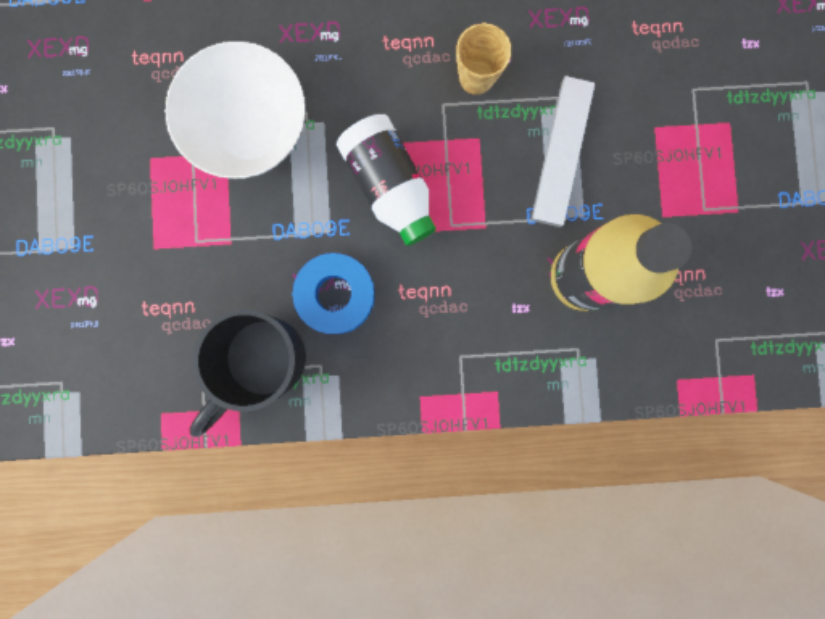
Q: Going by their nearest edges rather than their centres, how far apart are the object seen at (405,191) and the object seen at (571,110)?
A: 9 cm
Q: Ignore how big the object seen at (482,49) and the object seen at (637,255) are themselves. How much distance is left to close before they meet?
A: 15 cm
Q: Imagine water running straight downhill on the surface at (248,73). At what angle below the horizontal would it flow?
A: 51 degrees
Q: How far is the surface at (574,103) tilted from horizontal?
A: 0 degrees
